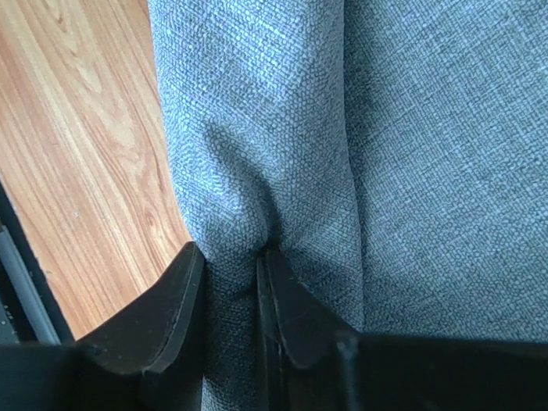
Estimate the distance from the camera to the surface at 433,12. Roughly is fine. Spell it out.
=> thirteen centimetres
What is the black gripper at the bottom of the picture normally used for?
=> It is used to grasp and hold things so they can be moved.
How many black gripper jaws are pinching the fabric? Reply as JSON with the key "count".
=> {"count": 2}
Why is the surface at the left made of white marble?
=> It isn't; it has a light brown wood grain look.
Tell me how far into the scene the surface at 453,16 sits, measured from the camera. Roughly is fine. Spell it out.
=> thirteen centimetres
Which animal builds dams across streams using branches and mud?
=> The beaver.
